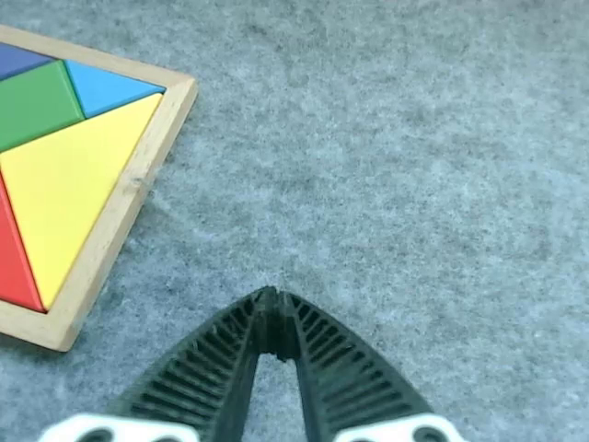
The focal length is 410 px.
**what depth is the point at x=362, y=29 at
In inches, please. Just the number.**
7.9

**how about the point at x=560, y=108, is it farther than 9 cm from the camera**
Yes

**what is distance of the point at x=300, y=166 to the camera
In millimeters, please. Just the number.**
174

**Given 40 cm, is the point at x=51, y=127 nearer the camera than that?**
Yes

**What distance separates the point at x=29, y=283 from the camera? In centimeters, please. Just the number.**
14.9

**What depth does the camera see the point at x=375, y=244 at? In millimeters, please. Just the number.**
163

